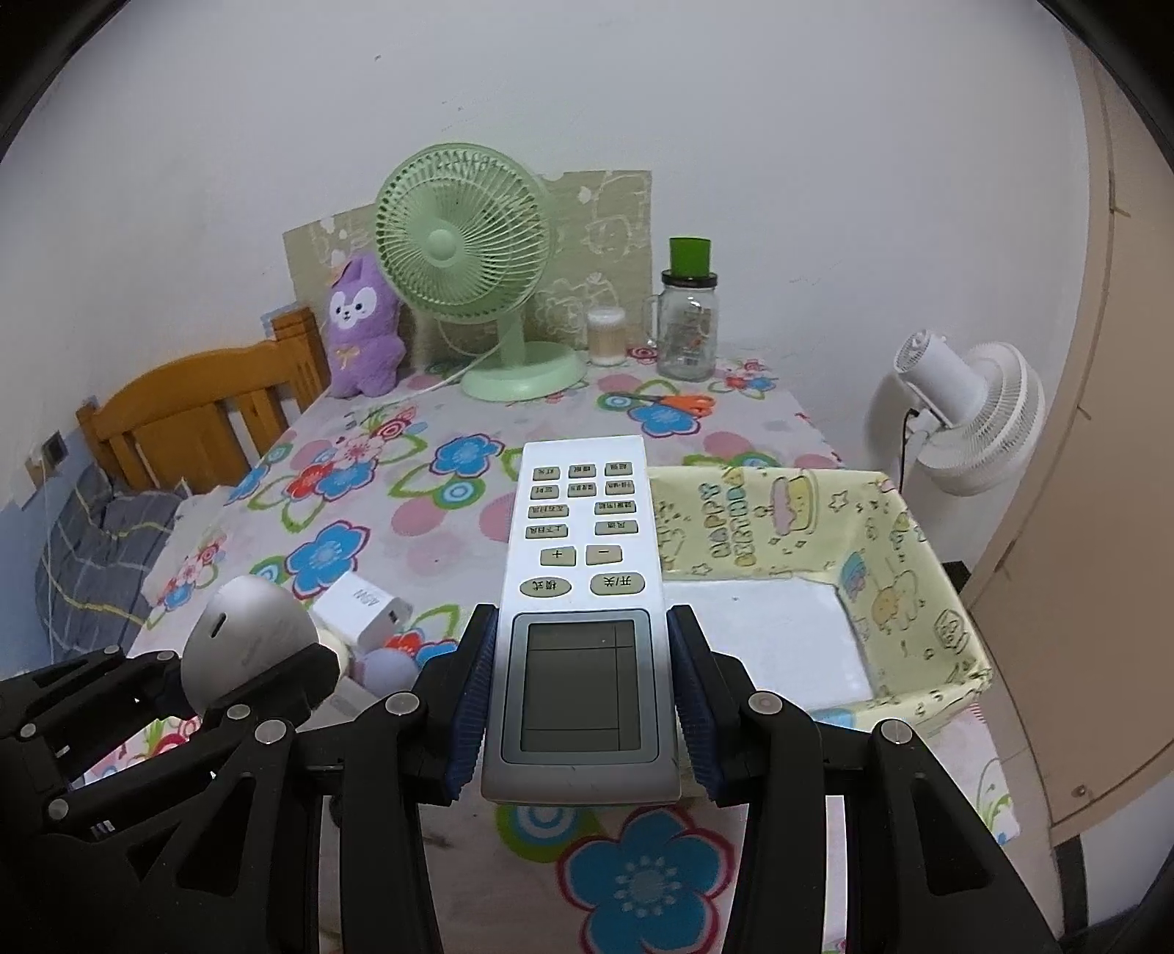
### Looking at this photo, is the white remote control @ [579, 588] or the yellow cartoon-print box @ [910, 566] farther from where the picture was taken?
yellow cartoon-print box

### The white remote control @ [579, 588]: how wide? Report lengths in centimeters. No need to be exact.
4

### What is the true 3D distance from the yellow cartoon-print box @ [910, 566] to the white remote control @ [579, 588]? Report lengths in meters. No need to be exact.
0.19

